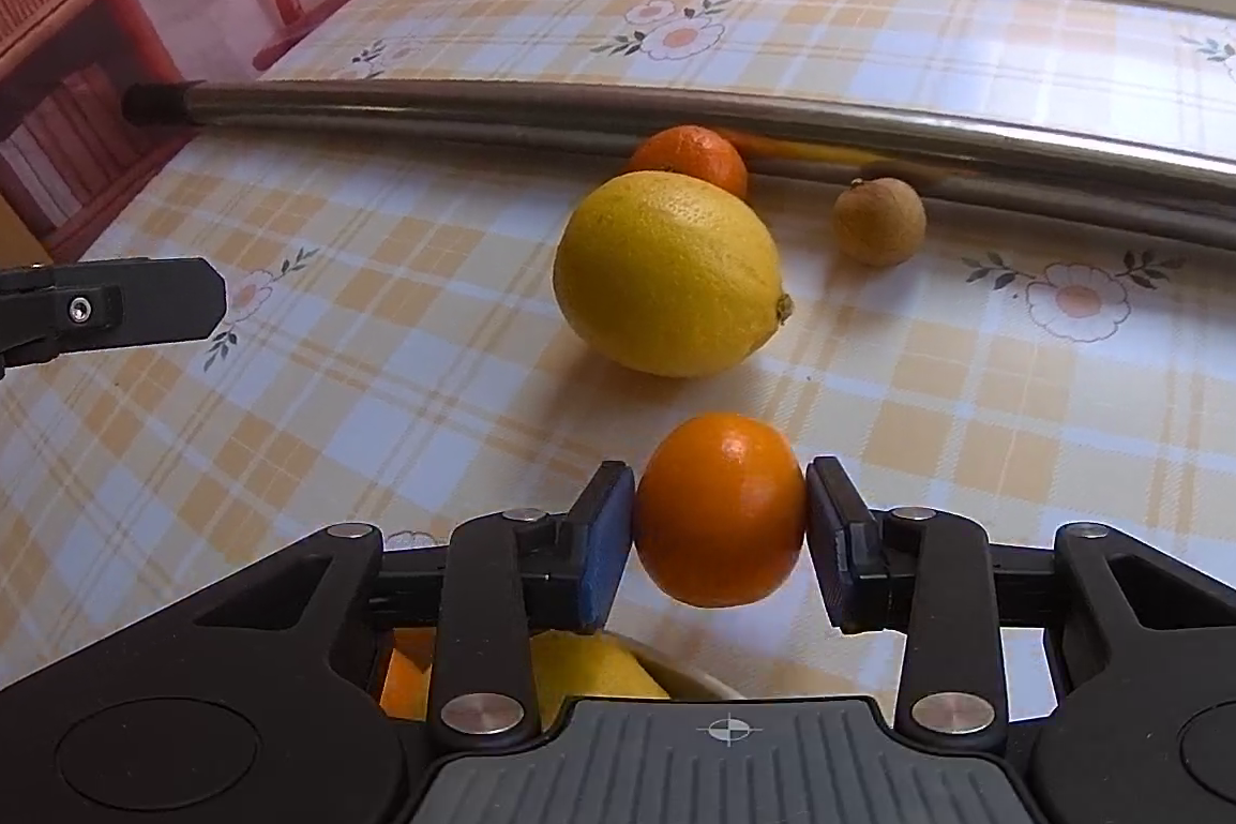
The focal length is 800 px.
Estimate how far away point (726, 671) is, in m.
0.168
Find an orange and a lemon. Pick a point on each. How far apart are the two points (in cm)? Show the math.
Orange: pixel (717, 522), depth ≈ 12.5 cm
Lemon: pixel (663, 265), depth ≈ 19.8 cm
Gap in the image plane ≈ 4.6 cm
Depth gap = 19.8 - 12.5 = 7.3 cm
Total distance = √(gap in the image plane² + depth gap²) = √(4.6² + 7.3²) = 8.6 cm
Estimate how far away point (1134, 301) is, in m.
0.211
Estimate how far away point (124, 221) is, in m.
0.389
